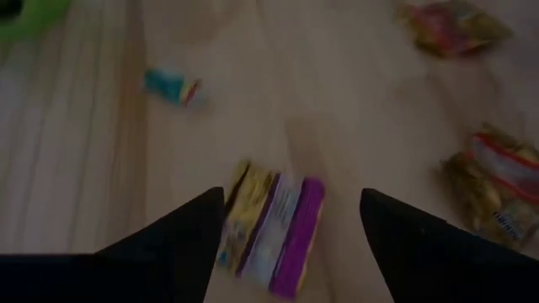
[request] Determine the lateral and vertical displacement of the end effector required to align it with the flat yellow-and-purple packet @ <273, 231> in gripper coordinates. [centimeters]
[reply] left by 0.9, then down by 5.7
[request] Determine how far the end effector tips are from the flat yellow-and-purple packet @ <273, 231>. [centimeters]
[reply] 8.3
